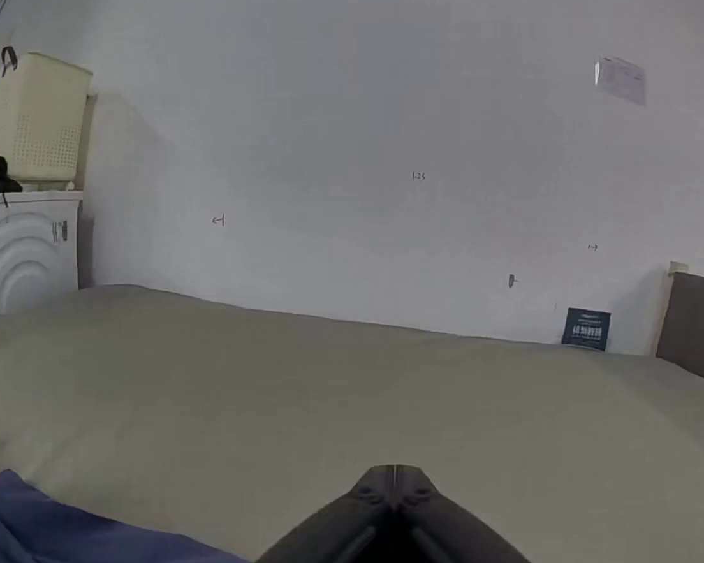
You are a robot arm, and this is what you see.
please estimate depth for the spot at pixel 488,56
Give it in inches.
Close to 38.3in.
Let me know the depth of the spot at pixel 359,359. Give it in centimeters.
It's about 78.1cm away.
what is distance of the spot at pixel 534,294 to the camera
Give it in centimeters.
It's 106.1cm away.
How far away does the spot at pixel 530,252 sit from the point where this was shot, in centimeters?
104.5cm or so.
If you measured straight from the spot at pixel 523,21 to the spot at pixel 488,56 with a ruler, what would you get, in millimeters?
It's about 207mm.
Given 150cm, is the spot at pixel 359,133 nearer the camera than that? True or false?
True
